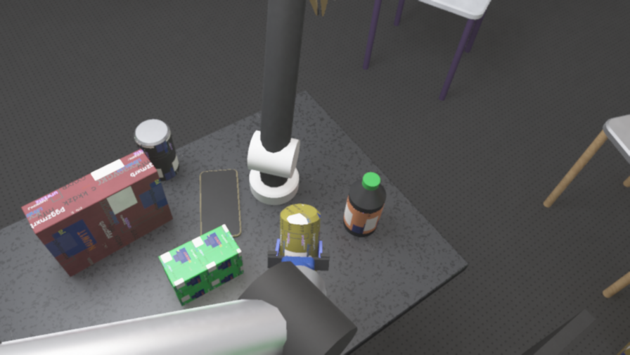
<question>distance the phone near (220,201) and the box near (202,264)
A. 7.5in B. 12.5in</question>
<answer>A</answer>
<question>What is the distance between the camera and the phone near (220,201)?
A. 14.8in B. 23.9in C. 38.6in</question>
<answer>C</answer>
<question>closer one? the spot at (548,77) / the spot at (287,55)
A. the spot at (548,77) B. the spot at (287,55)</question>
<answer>B</answer>
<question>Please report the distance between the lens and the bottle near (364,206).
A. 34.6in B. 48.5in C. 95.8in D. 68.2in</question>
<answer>A</answer>
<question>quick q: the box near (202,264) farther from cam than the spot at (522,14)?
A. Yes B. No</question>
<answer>B</answer>
